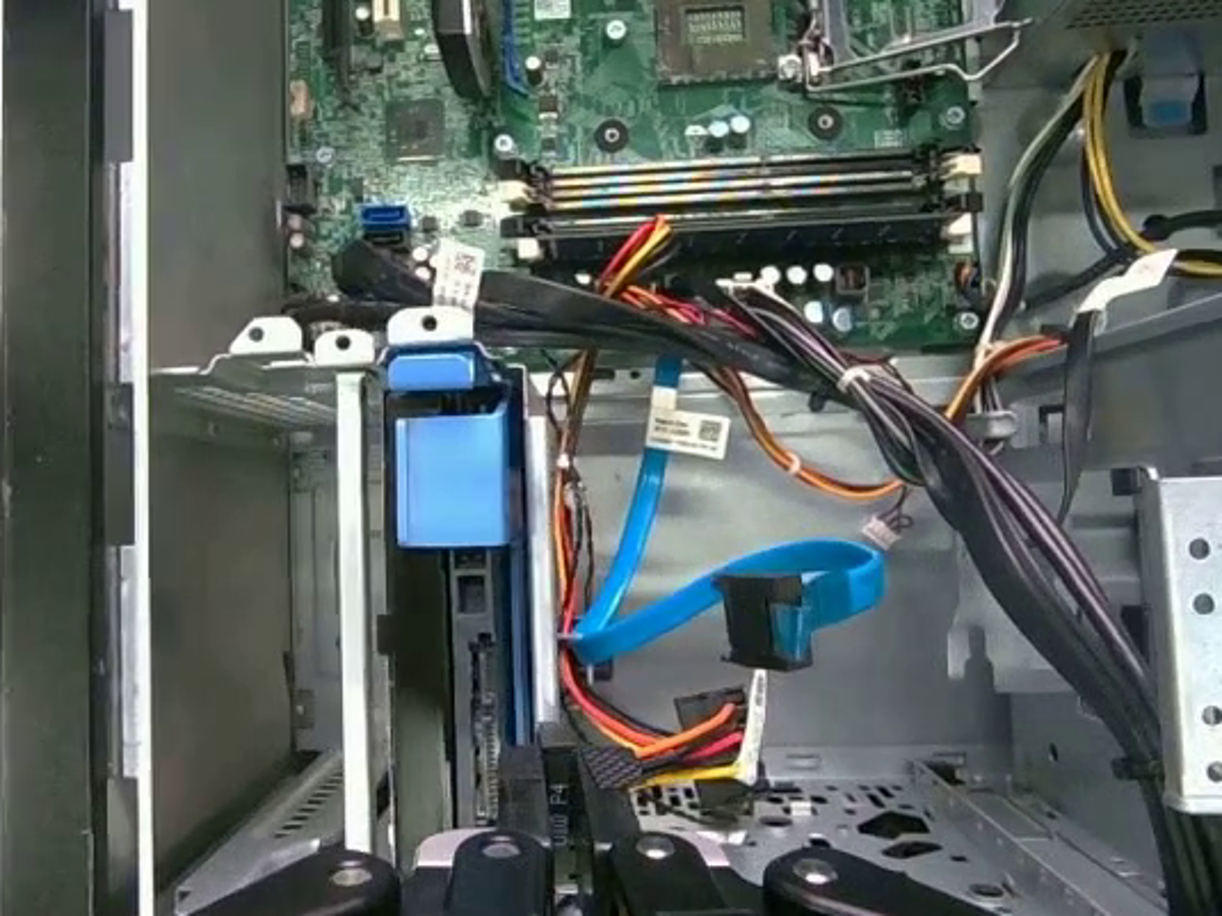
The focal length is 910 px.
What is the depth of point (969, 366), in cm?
31.3
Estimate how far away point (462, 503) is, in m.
0.18
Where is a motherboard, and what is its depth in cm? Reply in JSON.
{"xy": [537, 67], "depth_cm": 31.7}
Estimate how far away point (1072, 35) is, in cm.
28.6
